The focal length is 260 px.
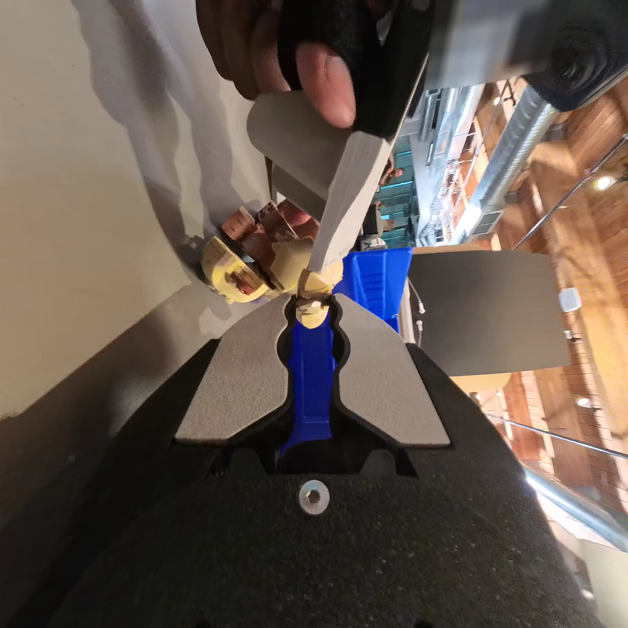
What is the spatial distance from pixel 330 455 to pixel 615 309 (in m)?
4.20

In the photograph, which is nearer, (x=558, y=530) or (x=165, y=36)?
(x=165, y=36)

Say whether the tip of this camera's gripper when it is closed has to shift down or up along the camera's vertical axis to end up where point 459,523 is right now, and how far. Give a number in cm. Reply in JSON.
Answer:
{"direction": "down", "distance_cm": 4.6}

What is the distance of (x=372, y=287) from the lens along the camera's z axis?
0.32 m

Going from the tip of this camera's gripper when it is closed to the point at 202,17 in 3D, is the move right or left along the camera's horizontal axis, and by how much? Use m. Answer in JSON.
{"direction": "left", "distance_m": 0.051}

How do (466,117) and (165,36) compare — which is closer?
(165,36)

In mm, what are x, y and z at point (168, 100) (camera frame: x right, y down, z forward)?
(-75, -109, 135)

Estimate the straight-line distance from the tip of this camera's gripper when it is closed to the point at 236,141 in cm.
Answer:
15.2

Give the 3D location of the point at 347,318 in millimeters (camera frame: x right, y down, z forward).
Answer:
(14, 2, 107)

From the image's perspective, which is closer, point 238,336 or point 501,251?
point 238,336

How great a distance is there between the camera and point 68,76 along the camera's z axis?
0.292 feet

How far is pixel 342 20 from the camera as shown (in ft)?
0.28

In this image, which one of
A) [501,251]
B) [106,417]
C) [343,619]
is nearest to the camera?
[343,619]

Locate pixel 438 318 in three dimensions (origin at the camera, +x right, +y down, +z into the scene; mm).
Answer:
(285, 9, 602)

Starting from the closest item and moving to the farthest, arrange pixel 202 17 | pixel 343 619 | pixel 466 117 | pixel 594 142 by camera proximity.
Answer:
pixel 343 619
pixel 202 17
pixel 594 142
pixel 466 117

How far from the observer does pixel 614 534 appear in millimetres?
2160

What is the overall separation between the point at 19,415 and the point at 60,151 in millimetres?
80

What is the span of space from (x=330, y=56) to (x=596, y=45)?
0.12 meters

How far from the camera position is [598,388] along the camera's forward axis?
2.74 m

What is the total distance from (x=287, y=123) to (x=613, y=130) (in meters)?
4.39

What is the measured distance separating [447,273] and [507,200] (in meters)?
5.31

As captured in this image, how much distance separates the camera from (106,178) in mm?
98

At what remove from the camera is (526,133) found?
9.241 feet

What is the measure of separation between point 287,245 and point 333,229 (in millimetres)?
55

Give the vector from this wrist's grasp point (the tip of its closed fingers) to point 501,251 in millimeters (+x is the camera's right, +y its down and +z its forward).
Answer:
(459, -145, 501)

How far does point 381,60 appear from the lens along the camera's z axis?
0.291 ft

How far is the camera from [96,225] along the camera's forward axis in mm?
94
